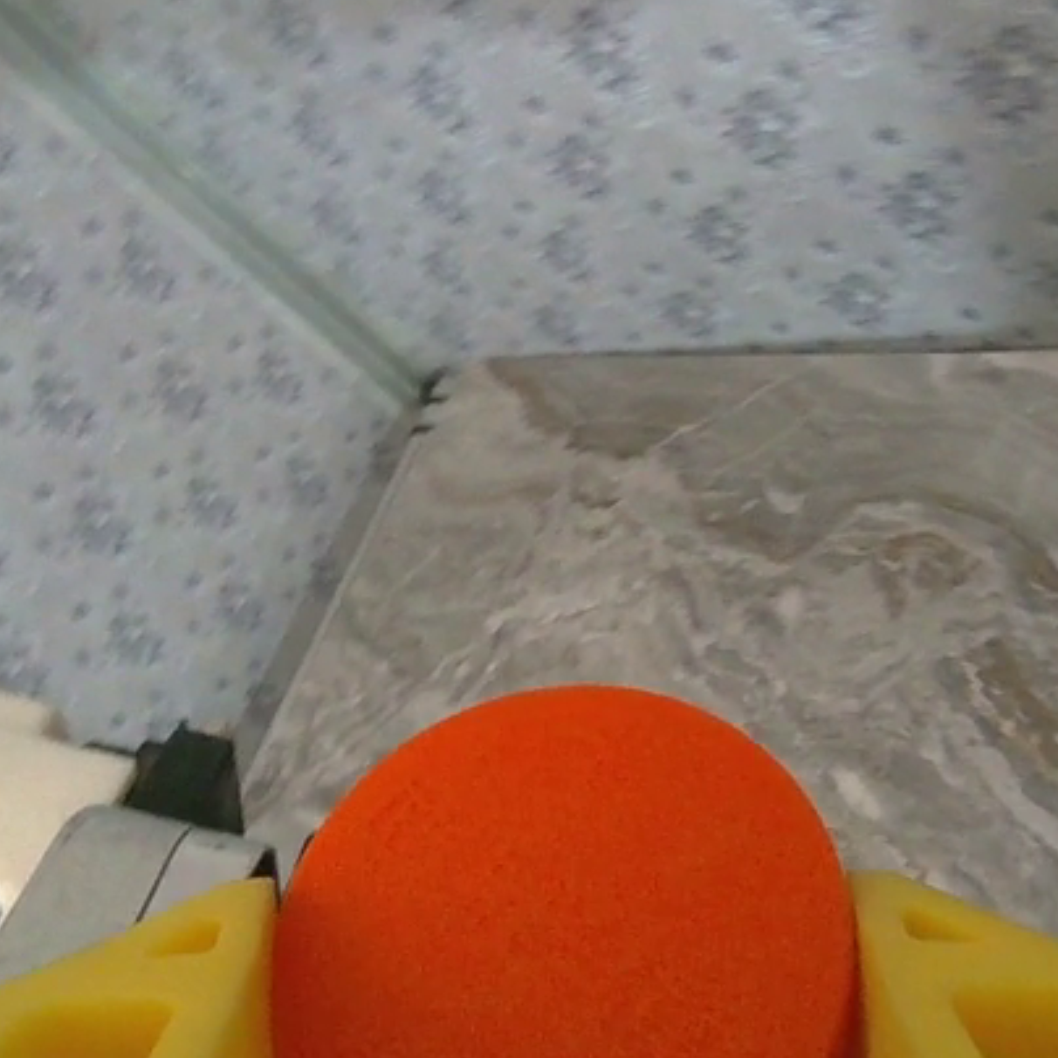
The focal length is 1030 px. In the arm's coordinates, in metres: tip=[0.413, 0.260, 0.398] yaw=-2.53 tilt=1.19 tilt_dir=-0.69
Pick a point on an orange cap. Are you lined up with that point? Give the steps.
Orange cap: at (564, 959)
Where the gripper would land if lowered straight down: (559, 943)
Error right in the image ≈ 0.007 m
Error up in the image ≈ -0.005 m
Image right, in the arm's axes = (cos(yaw), sin(yaw)) = (cos(-2.53), sin(-2.53)) = (-0.819, -0.574)
Image up, in the arm's axes = (-sin(yaw), cos(yaw)) = (0.574, -0.819)
Move = error right × image right + error up × image up = 0.007 × (-0.819, -0.574) + (-0.005) × (0.574, -0.819) = (-0.009, 0.000) m
New position = tip + move = (0.413, 0.260) + (-0.009, 0.000) = (0.404, 0.260) m
Distance to move = √((-0.009)² + 0.000²) = 0.009 m
Lined up (within 0.02 m)? 0.009 < 0.02, so yes
